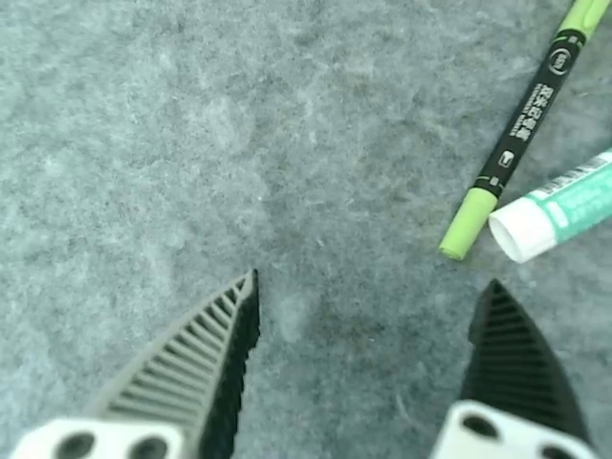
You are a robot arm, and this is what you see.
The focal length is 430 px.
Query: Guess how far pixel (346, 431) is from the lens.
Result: About 14.5 centimetres.
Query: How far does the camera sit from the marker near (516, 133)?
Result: About 14.8 centimetres.
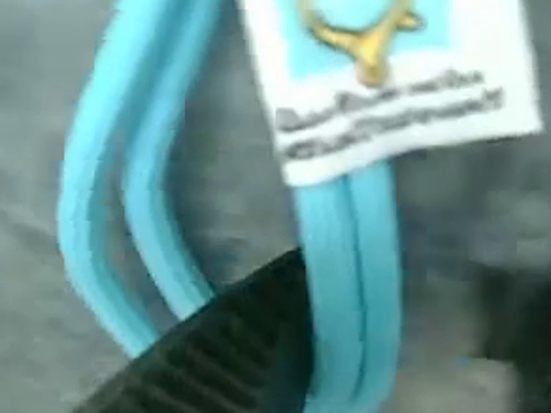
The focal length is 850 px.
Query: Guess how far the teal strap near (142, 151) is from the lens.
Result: About 11.8 centimetres.
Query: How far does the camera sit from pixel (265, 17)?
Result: About 9.5 centimetres.
